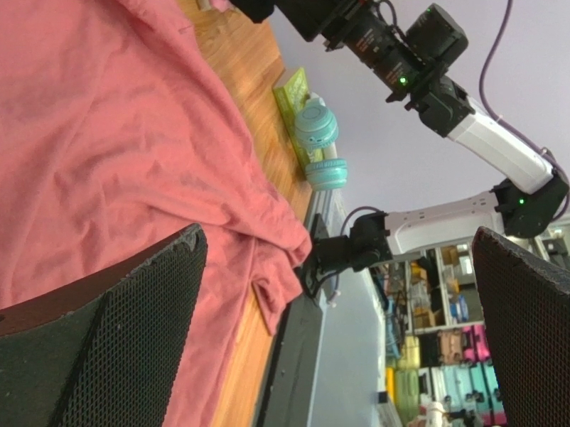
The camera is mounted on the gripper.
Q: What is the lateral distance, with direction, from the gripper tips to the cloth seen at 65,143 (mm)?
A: Left by 197 millimeters.
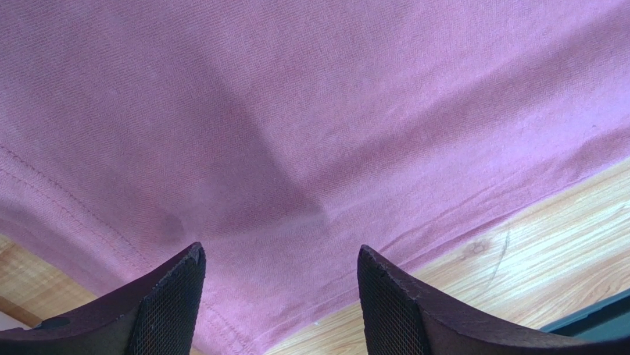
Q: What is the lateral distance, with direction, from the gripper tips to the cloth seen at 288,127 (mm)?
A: Right by 3 millimeters.
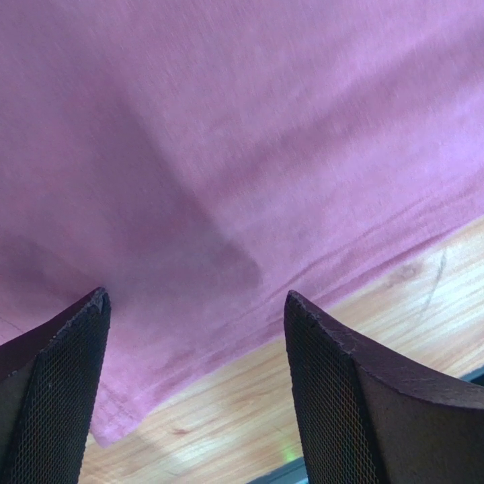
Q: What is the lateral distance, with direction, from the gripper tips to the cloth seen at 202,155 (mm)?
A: Right by 2 millimeters.
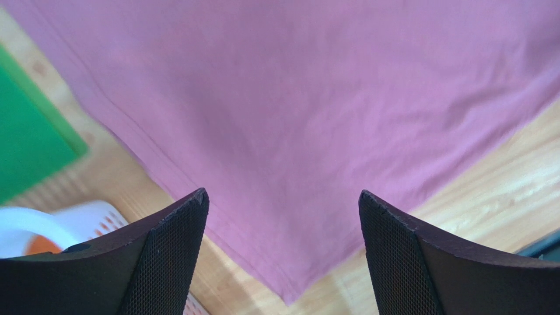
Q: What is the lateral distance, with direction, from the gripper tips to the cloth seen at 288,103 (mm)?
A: Right by 4 millimeters.
